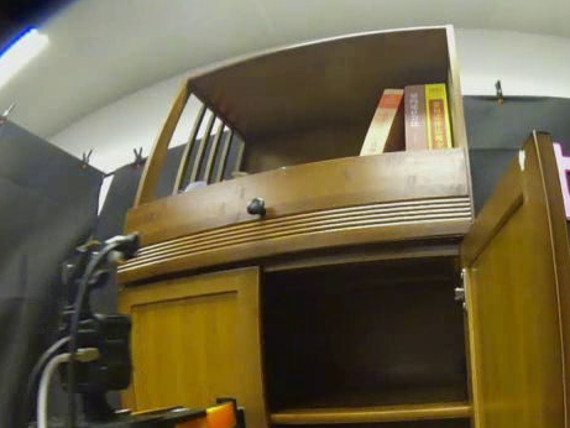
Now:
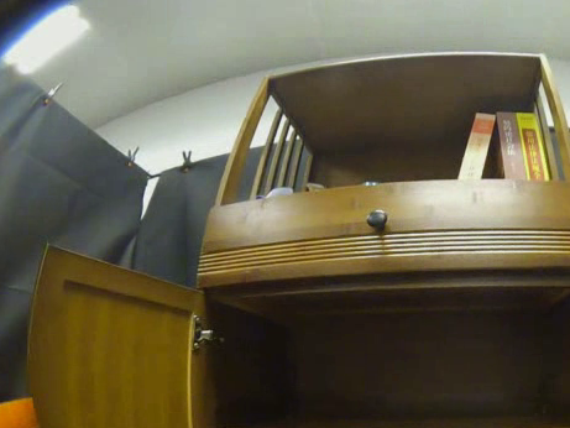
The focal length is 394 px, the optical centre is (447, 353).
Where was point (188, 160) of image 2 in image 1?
[139, 156]
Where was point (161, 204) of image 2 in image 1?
[114, 201]
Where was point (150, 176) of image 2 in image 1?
[105, 175]
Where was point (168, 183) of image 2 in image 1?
[122, 180]
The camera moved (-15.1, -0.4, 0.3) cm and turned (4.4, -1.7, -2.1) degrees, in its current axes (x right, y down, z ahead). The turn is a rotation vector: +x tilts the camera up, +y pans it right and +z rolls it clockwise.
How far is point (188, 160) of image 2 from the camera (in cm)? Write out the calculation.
In image 1: (139, 156)
Lens distortion: too large to triangulate
Depth ≈ 112.8 cm
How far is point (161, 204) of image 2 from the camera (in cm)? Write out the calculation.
In image 1: (114, 201)
Lens distortion: too large to triangulate
Depth ≈ 107.5 cm
